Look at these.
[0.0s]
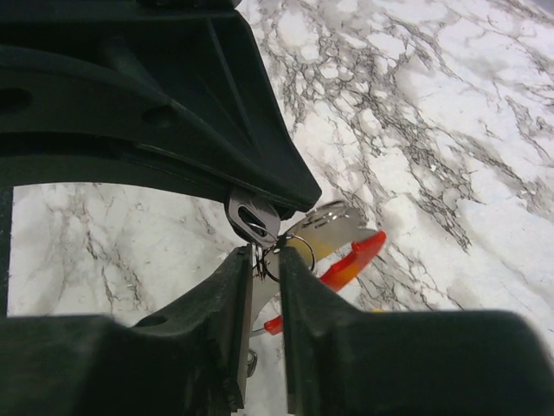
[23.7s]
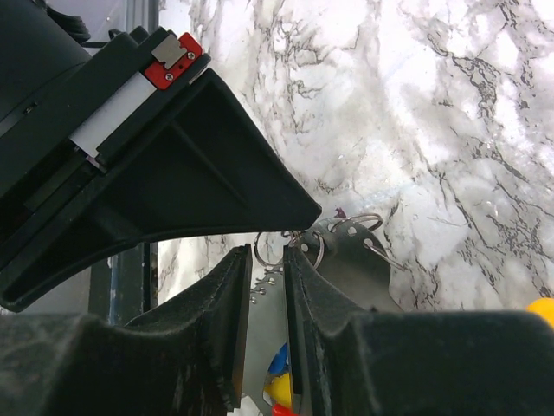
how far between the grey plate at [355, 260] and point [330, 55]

16 centimeters

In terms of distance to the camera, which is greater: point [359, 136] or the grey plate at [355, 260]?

point [359, 136]

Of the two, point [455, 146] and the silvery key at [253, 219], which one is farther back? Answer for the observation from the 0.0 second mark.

point [455, 146]

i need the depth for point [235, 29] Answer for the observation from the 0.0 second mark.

13 centimeters

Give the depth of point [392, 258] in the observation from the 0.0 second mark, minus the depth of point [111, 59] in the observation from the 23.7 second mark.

20 centimeters

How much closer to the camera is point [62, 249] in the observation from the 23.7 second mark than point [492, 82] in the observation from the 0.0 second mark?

30 centimeters

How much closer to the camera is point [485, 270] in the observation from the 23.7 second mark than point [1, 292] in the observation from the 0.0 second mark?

12 centimeters

